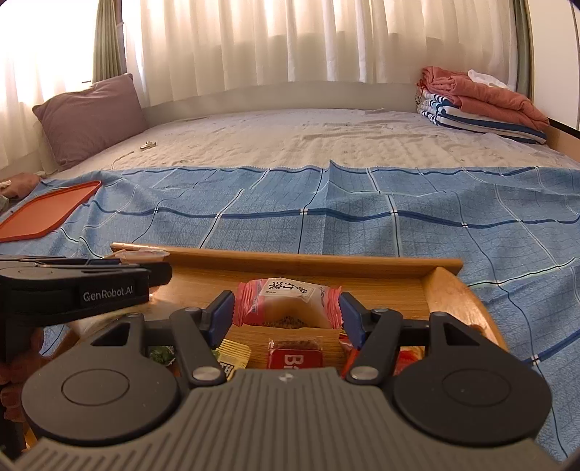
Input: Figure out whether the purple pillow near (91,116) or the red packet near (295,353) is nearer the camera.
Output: The red packet.
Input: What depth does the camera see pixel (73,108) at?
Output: 884 millimetres.
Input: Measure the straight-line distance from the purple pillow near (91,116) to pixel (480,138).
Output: 1676 millimetres.
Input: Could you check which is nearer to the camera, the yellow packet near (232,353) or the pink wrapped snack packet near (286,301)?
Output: The pink wrapped snack packet.
